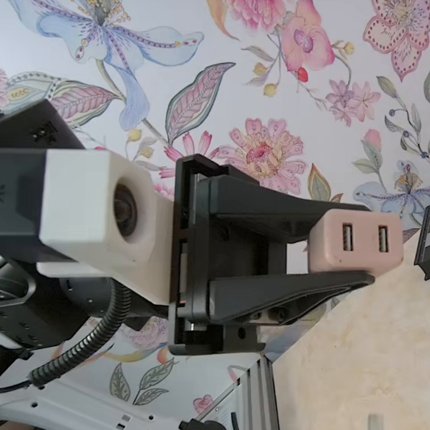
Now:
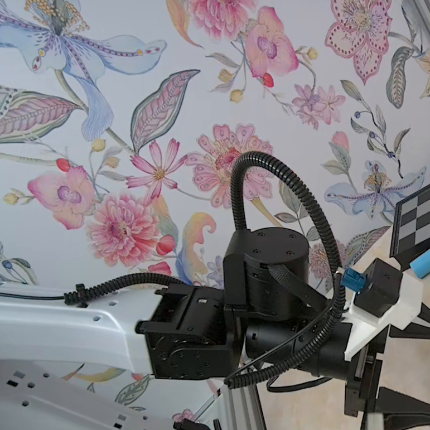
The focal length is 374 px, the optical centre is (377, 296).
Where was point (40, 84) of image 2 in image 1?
[83, 74]
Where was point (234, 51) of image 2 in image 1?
[270, 44]
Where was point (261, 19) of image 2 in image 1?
[299, 12]
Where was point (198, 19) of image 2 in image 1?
[235, 11]
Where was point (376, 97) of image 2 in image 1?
[413, 95]
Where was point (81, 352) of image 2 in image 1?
moved
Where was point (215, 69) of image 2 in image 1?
[250, 63]
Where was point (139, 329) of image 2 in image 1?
moved
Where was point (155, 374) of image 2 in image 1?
moved
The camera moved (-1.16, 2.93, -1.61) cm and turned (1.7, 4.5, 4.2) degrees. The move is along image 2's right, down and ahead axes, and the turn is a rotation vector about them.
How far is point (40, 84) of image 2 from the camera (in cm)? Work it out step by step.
In image 1: (83, 74)
Lens distortion: small, but non-square pixels can throw off triangulation
Depth ≈ 55.2 cm
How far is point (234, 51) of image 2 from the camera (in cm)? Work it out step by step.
In image 1: (270, 44)
Lens distortion: small, but non-square pixels can throw off triangulation
Depth ≈ 63.9 cm
